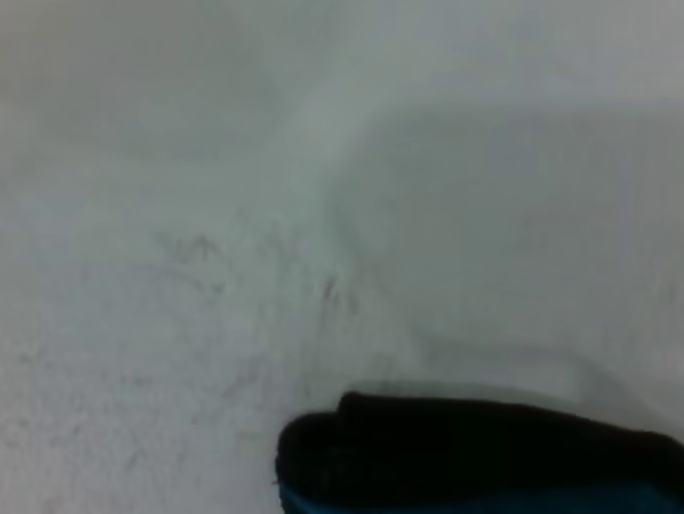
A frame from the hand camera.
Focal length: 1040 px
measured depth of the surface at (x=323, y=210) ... 216 mm
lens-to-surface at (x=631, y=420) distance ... 227 mm
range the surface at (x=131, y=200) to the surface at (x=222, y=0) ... 45 mm
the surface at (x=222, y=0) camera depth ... 209 mm
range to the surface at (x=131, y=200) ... 211 mm
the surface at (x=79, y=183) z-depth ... 210 mm
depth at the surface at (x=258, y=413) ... 219 mm
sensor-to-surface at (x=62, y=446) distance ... 214 mm
